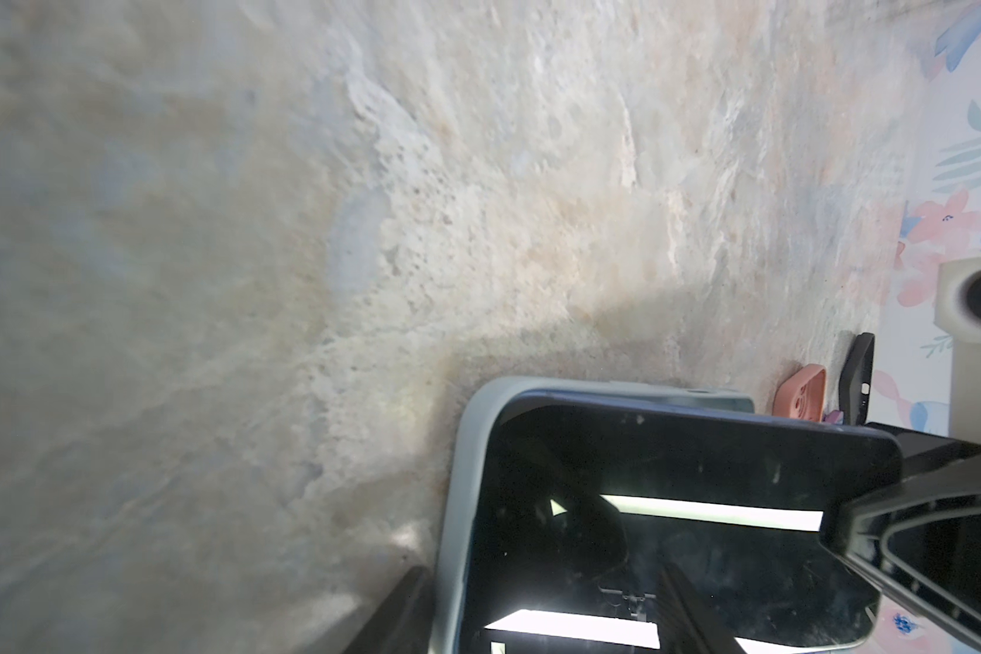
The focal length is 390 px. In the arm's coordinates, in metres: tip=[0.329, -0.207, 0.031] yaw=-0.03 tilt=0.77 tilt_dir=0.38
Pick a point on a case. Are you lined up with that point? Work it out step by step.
Case: at (464, 486)
Where the gripper would land if lowered vertically: (530, 578)
Gap right in the image ≈ -0.012 m
Gap up in the image ≈ 0.023 m
Image right, in the arm's axes = (cos(yaw), sin(yaw)) = (cos(-0.03), sin(-0.03)) = (1.000, -0.030)
Image up, in the arm's axes = (-sin(yaw), cos(yaw)) = (0.030, 1.000)
Move = gap right × image right + gap up × image up = -0.012 × (1.000, -0.030) + 0.023 × (0.030, 1.000) = (-0.011, 0.023) m
Target = tip + move = (0.329, -0.207) + (-0.011, 0.023) = (0.318, -0.184) m
Length of the move = √((-0.011)² + 0.023²) = 0.025 m
Lined up (within 0.02 m)? 0.025 ≥ 0.02, so no
